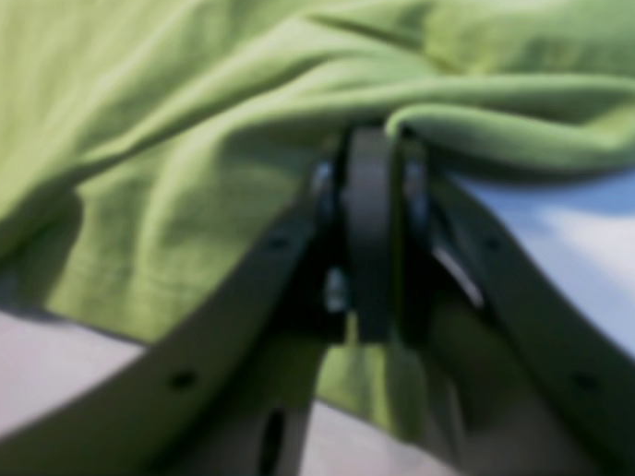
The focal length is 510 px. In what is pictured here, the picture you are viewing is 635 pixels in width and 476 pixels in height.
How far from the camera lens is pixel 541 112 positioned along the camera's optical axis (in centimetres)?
10.2

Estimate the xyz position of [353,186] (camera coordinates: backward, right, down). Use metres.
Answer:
(-0.094, 0.007, -0.010)

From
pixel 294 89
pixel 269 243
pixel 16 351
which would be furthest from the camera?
pixel 16 351

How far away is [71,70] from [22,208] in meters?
0.045

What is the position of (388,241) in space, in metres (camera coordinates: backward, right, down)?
(-0.092, 0.013, 0.001)

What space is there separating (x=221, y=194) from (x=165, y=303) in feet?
0.104

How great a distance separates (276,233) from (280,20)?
0.244 feet

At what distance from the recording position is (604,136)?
3.77 inches

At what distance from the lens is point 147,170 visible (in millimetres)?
145

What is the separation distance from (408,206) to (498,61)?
0.041 m

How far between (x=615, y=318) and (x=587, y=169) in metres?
0.032

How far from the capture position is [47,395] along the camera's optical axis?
168 millimetres

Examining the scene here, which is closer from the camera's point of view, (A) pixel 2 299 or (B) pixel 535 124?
(B) pixel 535 124

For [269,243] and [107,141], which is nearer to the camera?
[269,243]

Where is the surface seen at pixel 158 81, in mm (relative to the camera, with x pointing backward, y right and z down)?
(-146, -44, -44)

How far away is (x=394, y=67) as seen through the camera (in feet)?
0.382

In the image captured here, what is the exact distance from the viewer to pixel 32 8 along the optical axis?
0.181 m

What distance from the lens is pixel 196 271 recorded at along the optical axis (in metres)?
0.134

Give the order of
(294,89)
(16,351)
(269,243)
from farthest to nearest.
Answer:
(16,351) > (294,89) > (269,243)

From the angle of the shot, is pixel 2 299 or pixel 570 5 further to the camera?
pixel 2 299

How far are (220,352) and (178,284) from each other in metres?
0.074

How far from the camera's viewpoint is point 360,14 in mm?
122

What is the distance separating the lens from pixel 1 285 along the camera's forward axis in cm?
17.7
